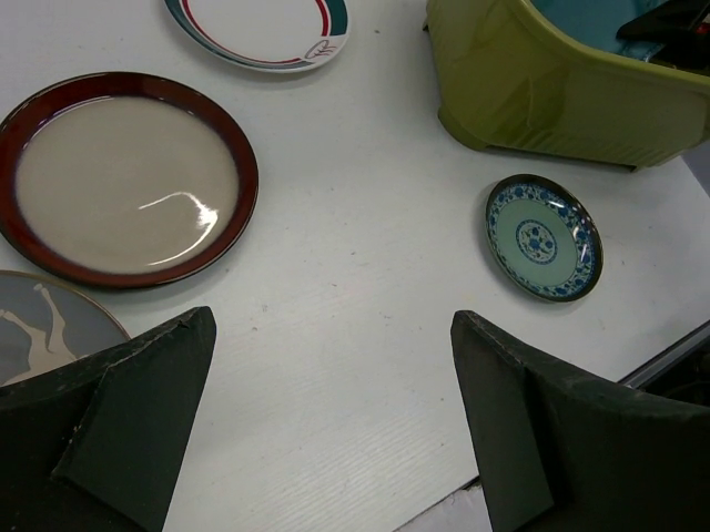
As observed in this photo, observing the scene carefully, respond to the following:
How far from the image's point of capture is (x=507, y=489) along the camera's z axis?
0.099 m

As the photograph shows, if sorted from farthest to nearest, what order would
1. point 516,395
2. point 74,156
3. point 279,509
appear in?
point 74,156 > point 279,509 > point 516,395

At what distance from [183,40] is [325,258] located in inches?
10.53

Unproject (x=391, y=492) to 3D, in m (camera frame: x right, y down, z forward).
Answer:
(0.035, 0.177, 0.344)

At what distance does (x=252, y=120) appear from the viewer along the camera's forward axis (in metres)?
0.425

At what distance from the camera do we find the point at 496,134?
46.4cm

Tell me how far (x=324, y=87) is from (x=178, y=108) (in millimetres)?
156

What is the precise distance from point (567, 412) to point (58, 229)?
0.376m

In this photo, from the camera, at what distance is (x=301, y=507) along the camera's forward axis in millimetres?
321

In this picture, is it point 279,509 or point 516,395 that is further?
point 279,509

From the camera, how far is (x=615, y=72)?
364 mm

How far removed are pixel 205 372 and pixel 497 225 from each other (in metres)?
0.392

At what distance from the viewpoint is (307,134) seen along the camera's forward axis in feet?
1.440

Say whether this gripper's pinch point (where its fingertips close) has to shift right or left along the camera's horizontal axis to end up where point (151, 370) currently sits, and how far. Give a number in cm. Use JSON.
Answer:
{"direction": "left", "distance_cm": 4.2}

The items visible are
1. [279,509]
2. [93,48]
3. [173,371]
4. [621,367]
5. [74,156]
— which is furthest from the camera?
[621,367]

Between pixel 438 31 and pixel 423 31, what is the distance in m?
0.061

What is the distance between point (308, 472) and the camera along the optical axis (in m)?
0.331

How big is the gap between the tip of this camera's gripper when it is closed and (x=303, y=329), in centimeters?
22.4

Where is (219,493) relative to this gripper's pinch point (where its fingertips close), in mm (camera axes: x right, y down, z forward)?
(-86, 143, 159)

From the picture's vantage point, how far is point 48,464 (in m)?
0.069

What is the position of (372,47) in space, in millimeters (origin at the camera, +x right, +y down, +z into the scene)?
(30, -263, 510)

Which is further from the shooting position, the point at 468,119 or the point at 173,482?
the point at 468,119

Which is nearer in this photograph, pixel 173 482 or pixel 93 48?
pixel 173 482

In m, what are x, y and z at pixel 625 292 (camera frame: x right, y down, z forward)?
(0.319, 0.025, 0.495)

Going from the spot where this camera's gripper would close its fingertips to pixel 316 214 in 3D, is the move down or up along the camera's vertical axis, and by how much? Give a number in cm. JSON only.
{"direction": "up", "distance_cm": 6.9}

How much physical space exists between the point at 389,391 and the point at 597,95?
1.083 ft

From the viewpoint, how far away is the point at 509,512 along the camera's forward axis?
0.097m
